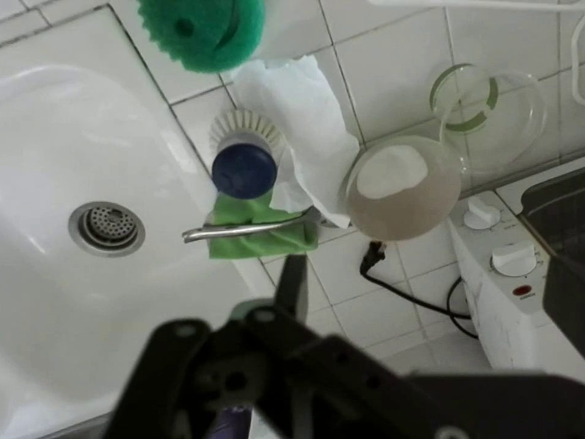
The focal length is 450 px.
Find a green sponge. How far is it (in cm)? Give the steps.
Location: (205, 31)
Edge pixels: (150, 36), (260, 36)
Size in pixels = 260 - 150 = 110 px
Physical size ~ 8.9 cm
Distance from the camera = focal length * physical size / size in pixels = 450 * 8.9 / 110 = 36.4 cm
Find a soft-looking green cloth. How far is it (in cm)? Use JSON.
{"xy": [295, 238], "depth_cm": 51.9}
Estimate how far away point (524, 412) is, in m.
0.085
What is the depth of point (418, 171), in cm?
50.5
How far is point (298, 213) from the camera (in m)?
0.511
